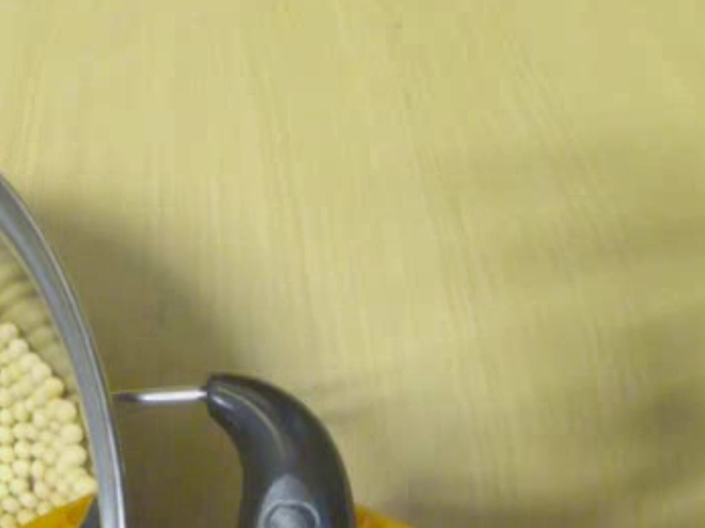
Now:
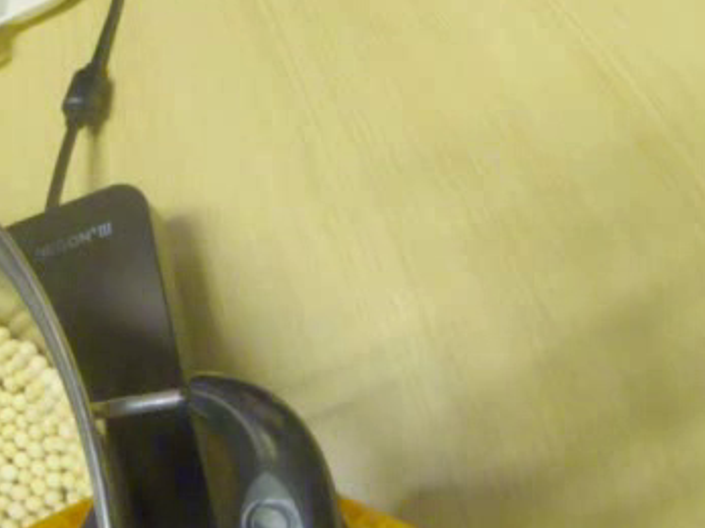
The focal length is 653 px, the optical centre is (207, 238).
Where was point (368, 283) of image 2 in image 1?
out of view
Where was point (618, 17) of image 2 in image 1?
[69, 86]
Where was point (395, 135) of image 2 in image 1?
out of view
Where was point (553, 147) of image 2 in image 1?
out of view
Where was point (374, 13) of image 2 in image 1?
out of view
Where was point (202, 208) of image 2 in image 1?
out of view
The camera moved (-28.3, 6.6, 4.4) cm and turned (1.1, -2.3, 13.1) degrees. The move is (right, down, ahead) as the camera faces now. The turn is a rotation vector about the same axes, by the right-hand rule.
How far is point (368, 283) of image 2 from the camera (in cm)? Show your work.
Match in image 1: out of view, so can't triangulate
Estimated depth ≈ 25.6 cm
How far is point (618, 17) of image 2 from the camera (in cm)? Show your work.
Match in image 1: (69, 86)
Lens distortion: too large to triangulate
Estimated depth ≈ 26.9 cm
